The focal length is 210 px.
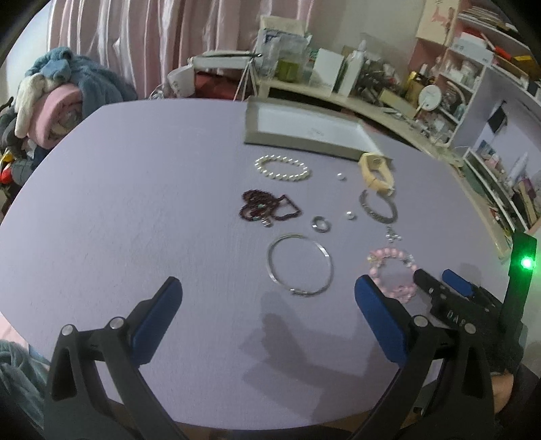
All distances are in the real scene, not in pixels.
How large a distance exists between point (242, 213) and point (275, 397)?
0.193 metres

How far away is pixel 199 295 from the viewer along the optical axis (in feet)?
0.562

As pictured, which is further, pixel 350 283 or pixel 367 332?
pixel 350 283

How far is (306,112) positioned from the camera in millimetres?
458

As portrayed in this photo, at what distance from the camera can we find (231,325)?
160mm

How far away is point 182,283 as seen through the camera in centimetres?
17.5

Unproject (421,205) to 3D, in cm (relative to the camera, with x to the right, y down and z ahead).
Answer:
(29.6, -3.1, 32.7)

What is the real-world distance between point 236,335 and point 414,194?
1.319 ft

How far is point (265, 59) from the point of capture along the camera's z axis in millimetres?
628

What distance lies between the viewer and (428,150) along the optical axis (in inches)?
25.16

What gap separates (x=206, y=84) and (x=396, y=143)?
715 millimetres

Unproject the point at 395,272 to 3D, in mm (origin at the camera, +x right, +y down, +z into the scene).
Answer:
(158, 64, 222)

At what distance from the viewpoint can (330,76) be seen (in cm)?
70.1

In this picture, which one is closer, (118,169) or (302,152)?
(118,169)

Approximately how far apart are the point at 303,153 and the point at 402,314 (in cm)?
31.3

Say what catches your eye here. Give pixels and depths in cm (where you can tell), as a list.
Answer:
- silver bangle (300,264)
- cluttered desk (338,91): 76.9 cm
- pearl bracelet (282,167)
- ring (320,224)
- dark red bead strand (267,209)
- grey tray (303,142): 33.0 cm

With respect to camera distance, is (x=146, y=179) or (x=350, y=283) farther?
(x=146, y=179)

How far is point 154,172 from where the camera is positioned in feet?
0.838
